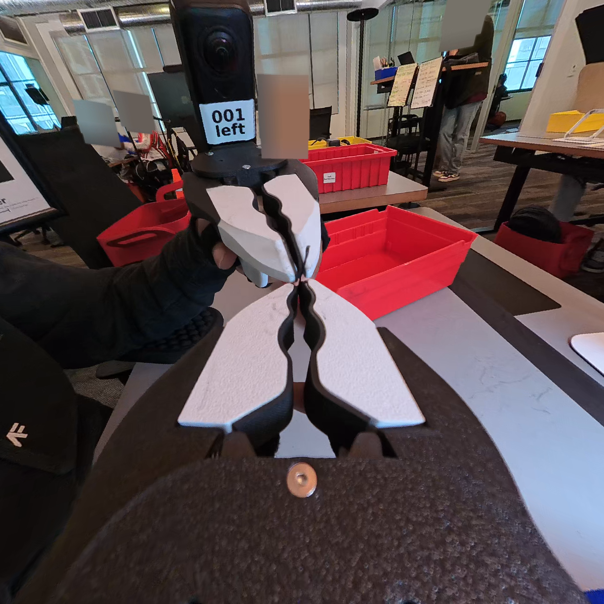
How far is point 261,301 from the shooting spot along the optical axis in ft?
0.360

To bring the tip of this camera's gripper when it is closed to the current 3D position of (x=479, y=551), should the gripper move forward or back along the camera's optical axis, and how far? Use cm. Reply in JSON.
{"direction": "back", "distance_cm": 10.3}

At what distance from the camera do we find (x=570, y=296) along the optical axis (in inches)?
16.99

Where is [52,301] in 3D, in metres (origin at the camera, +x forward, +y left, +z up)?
(0.320, 0.315, 0.000)

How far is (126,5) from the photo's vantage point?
436.5 centimetres

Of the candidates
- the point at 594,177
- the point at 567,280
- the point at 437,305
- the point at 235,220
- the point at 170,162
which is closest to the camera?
the point at 235,220

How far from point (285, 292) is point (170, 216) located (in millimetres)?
1205

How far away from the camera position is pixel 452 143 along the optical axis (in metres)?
3.281

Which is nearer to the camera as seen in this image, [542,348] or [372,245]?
[542,348]

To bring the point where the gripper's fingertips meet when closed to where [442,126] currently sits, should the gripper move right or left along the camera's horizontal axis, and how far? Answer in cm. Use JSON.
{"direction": "right", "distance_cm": 170.4}

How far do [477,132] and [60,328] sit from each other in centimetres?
645.9

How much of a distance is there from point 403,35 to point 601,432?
24.053ft

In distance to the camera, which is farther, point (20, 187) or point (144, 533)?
point (20, 187)

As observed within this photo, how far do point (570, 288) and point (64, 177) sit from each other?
1.374m

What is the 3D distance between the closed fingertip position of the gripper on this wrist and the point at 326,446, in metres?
0.216

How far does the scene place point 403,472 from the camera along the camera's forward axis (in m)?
0.050

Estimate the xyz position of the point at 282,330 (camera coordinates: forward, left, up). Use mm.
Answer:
(94, 7, -10)

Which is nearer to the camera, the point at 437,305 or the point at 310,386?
the point at 310,386

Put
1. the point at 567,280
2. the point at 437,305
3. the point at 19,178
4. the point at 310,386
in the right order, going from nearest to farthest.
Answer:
the point at 310,386 < the point at 437,305 < the point at 19,178 < the point at 567,280

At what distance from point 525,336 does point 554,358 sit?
0.144 ft

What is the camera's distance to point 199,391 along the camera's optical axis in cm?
7.1

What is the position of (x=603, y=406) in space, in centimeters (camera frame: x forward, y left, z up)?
(28.4, -33.8, -11.7)

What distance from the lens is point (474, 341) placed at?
373 mm

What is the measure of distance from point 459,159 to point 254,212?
4366 millimetres

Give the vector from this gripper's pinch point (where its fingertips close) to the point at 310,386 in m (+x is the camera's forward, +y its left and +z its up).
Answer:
(-0.066, -0.003, -0.034)

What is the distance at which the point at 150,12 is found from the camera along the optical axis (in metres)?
4.488

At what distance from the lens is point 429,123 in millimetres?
2947
